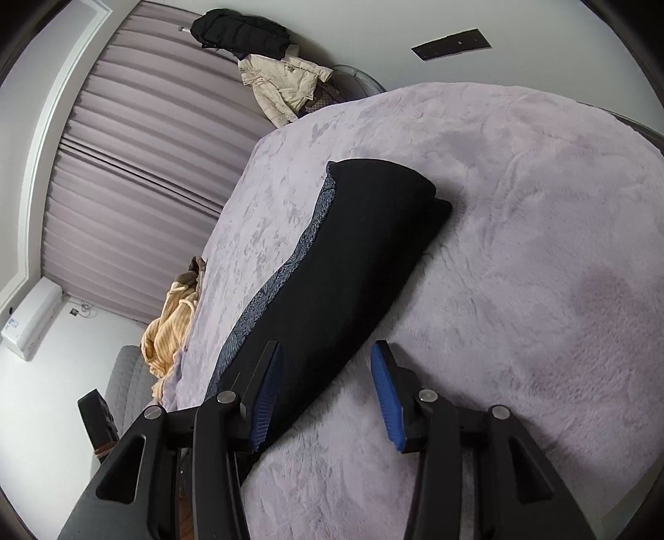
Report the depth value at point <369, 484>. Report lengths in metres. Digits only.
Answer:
0.09
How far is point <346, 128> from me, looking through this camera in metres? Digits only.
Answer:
0.27
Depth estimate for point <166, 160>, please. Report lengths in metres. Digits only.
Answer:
1.48
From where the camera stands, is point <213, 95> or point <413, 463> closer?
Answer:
point <413, 463>
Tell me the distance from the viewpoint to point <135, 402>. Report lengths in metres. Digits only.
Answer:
1.30
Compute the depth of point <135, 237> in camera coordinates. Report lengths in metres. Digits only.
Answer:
1.67
